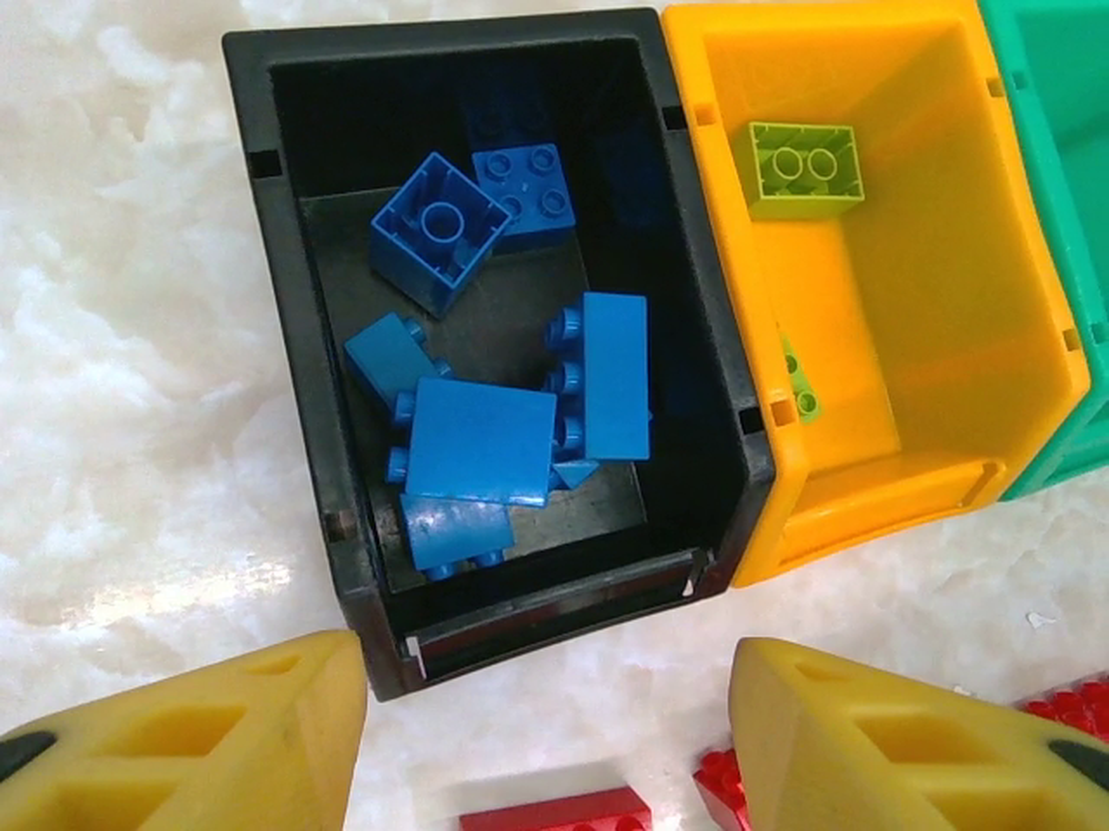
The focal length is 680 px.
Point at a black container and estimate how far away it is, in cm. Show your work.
Position in the image: (343, 108)
Opposite edges: (292, 369), (723, 278)
Span in the image = √((723 − 292)² + (369 − 278)²) = 441 px
True span ≈ 11.8 cm
Depth = focal length × true span ÷ span in the image = 680 × 11.8 ÷ 441 = 18.2 cm
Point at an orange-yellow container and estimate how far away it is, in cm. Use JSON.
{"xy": [922, 310], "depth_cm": 26.6}
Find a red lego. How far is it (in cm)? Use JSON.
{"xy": [607, 805], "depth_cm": 23.6}
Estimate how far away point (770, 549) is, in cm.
21.9
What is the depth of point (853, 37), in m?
0.219
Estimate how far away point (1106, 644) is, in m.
0.311
